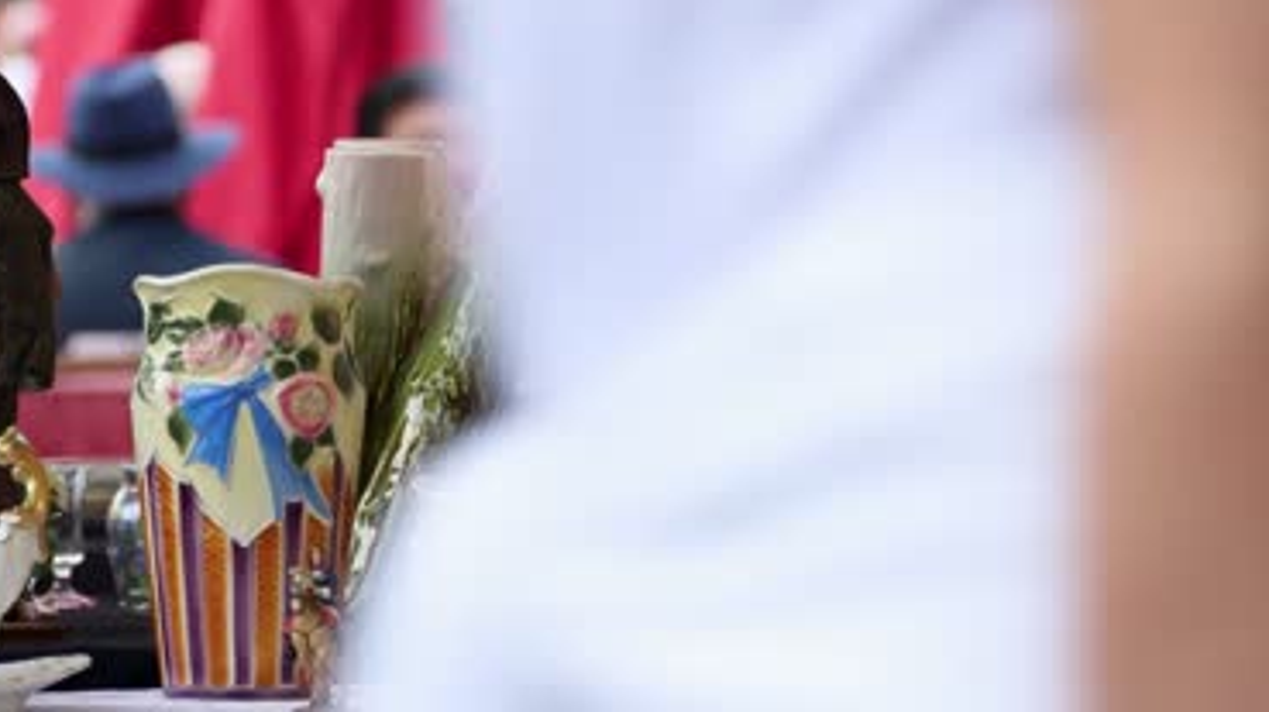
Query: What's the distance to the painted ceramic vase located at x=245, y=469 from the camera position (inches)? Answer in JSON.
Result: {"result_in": 131.1}
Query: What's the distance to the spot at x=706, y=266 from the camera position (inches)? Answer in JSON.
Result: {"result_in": 73.6}
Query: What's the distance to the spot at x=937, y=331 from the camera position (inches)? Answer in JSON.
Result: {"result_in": 72.1}
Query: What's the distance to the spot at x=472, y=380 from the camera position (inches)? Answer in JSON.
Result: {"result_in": 125.5}
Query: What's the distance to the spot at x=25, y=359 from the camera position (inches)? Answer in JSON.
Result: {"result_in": 135.2}
